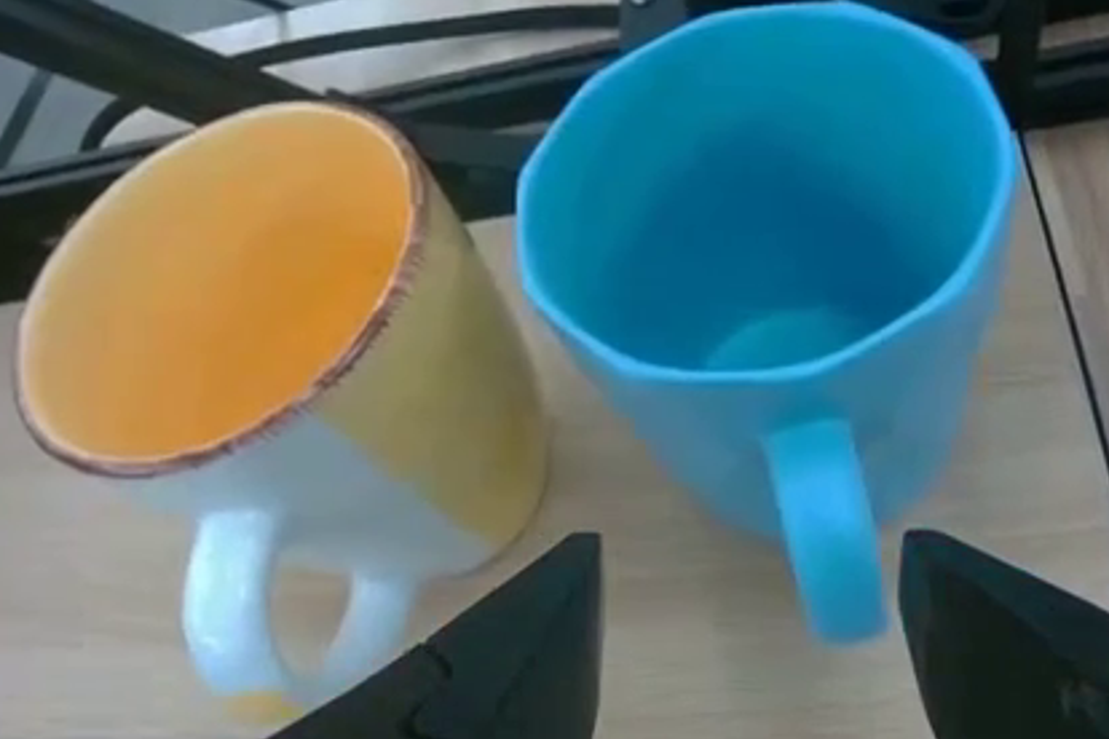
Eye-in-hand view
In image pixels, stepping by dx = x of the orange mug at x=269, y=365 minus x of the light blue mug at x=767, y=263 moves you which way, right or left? Left.
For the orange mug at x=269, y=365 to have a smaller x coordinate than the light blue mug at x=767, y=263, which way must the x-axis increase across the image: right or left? Right.
